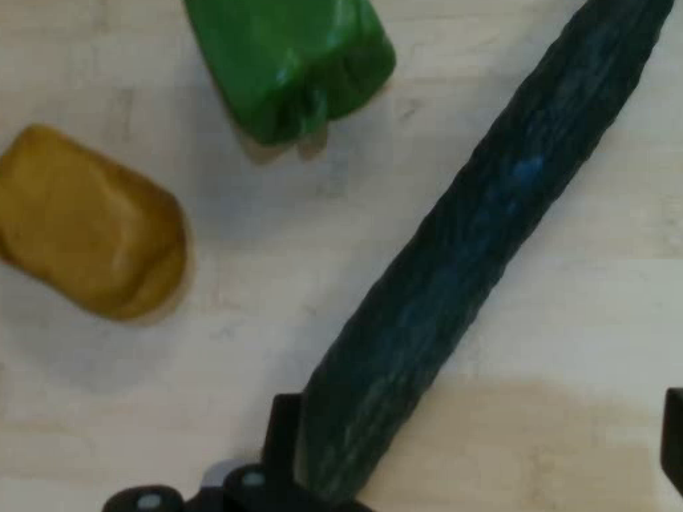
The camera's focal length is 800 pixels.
Q1. Estimate the distance between the camera and the surface at (673, 297). Measure in cm.
A1. 31.4

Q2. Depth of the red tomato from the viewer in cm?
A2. Not visible

Q3. Say the depth of the surface at (526, 330). Measure in cm.
A3. 32.3

Q4. Where in the image do you see a green bell pepper, and how far from the camera (in cm)?
A4. (282, 37), 28.3 cm

Q5. At which pixel can you see a brownish-yellow pepper, and how far away, in cm?
A5. (83, 221), 30.6 cm

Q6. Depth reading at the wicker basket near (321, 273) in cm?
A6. Not in this picture

Q7. Where in the image do you see the long dark green cucumber, and how far from the camera (in cm)?
A7. (504, 212), 28.9 cm

